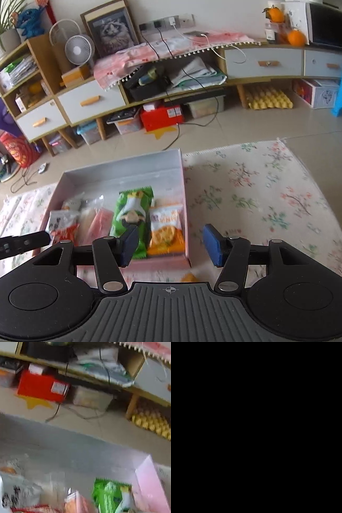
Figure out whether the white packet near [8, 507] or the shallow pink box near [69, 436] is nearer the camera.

The white packet

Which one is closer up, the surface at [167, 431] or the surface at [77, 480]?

The surface at [77, 480]

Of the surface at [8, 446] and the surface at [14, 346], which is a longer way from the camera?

The surface at [14, 346]

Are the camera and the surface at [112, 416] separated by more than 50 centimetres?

Yes

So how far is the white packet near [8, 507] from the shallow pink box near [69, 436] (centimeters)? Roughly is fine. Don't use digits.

Sixteen centimetres

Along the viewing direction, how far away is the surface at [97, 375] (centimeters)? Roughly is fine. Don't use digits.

Ninety-seven centimetres

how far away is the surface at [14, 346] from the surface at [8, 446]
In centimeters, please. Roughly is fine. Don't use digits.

Seventy-one centimetres

